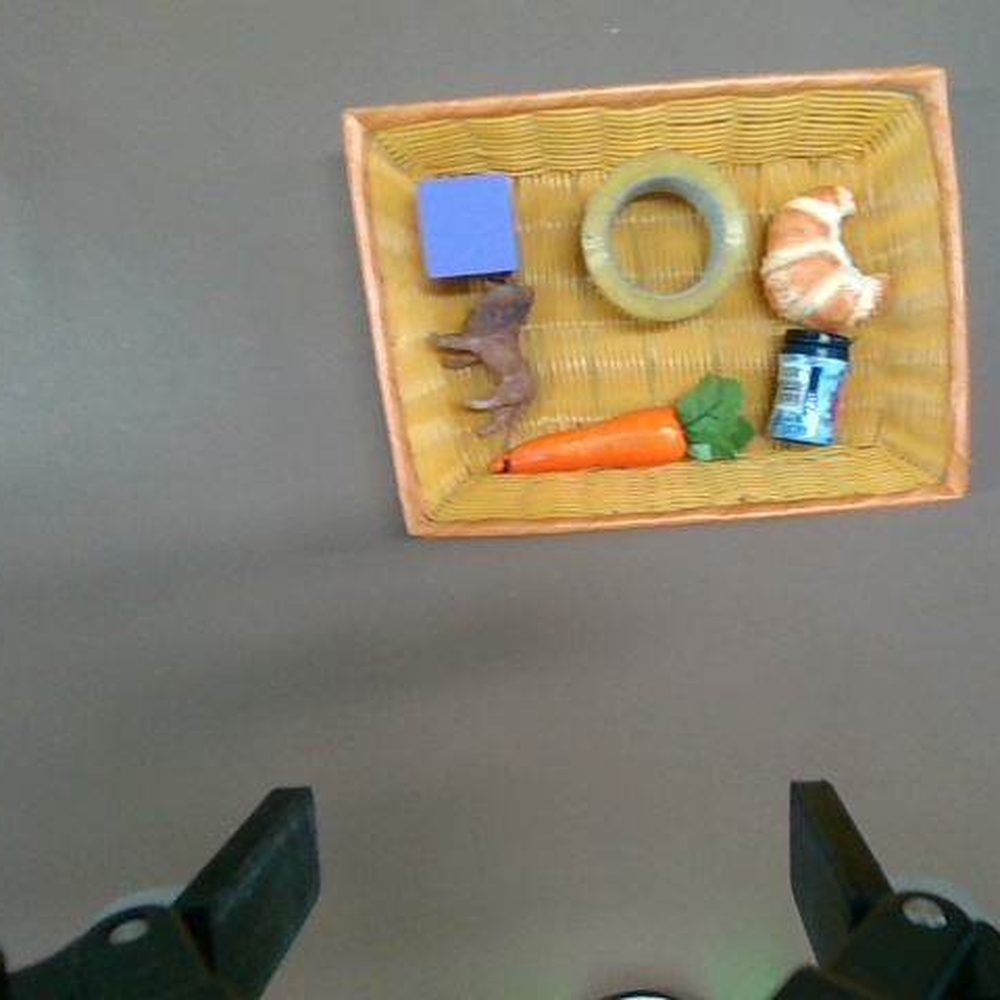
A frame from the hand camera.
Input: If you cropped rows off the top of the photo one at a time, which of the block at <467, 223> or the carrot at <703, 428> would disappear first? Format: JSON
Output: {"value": "the block"}
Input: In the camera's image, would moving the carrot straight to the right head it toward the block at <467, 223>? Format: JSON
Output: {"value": "no"}
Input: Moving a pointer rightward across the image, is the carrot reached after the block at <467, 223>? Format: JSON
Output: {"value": "yes"}
